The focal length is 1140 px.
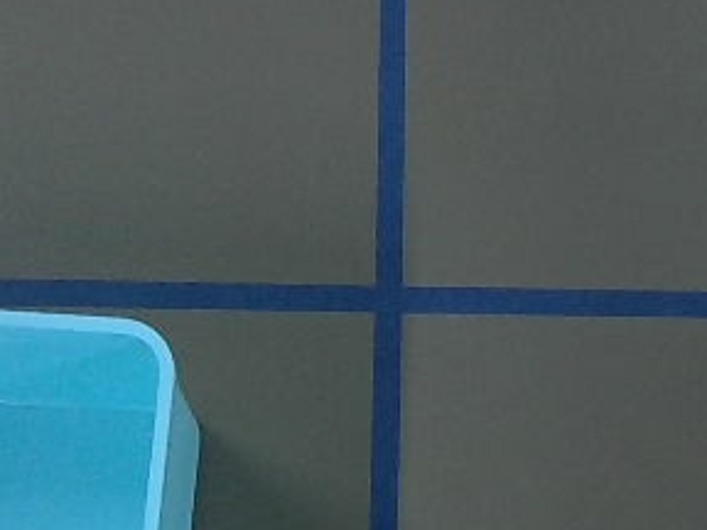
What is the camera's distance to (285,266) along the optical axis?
418 millimetres

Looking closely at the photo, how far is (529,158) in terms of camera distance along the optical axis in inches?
16.80

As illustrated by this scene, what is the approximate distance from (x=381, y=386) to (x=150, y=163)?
11.8 cm

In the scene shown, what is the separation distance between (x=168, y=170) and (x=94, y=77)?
0.149 ft

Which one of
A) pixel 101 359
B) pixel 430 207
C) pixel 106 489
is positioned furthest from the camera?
pixel 430 207

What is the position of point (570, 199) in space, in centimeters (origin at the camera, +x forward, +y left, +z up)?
(42.2, -8.1, 2.4)

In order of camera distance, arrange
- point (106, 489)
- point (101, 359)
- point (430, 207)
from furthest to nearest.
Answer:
point (430, 207) → point (106, 489) → point (101, 359)

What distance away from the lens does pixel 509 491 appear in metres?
0.394

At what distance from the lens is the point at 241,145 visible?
0.430m

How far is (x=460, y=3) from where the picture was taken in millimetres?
443

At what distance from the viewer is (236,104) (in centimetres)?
43.5

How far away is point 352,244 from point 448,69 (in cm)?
7.7

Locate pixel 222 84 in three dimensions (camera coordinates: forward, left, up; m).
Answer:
(0.437, 0.048, 0.067)

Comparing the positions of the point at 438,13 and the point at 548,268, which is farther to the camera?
the point at 438,13

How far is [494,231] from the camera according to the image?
420mm

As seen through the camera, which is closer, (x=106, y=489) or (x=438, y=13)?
(x=106, y=489)

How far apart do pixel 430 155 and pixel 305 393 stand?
10.0 cm

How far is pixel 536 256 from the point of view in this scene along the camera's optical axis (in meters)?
0.417

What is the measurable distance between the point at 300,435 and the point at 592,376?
107mm

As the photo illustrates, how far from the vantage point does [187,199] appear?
42.5cm

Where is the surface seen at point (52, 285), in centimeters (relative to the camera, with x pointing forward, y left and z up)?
(41.9, 10.7, -0.8)

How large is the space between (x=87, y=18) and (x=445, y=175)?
0.146 meters

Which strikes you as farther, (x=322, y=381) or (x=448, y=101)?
(x=448, y=101)
